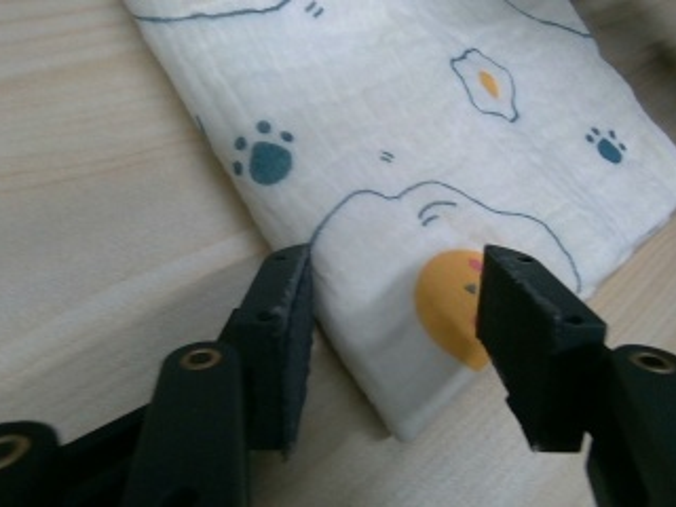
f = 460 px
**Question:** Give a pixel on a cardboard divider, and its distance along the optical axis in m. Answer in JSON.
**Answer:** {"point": null, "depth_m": null}

**Question:** In this picture, how far from the camera is the cloth at pixel (438,136), in m? Answer in JSON.
**Answer:** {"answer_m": 0.130}

